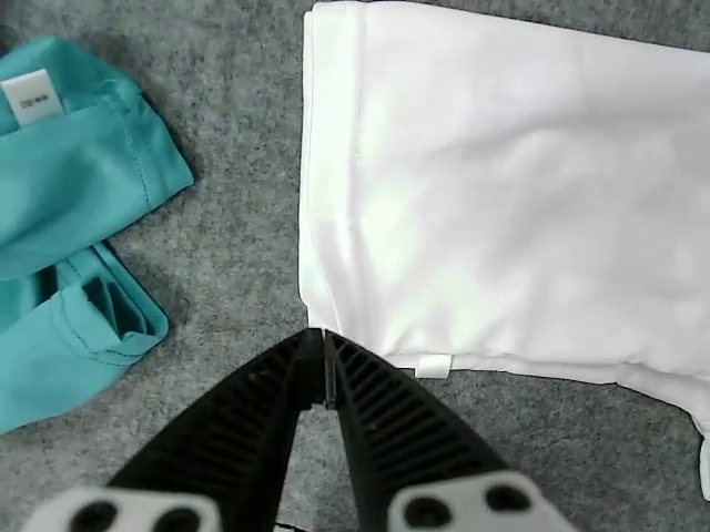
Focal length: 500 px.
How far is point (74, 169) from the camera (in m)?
0.178
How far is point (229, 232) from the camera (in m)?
0.213
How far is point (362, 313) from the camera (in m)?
0.208
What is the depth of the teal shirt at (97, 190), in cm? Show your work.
Actual size ≈ 13.1 cm
Edges: (97, 58), (97, 394)
Size in the image = 394 - 58 = 336 px
Depth = focal length · actual size / size in the image = 500 · 13.1 / 336 = 19.5 cm
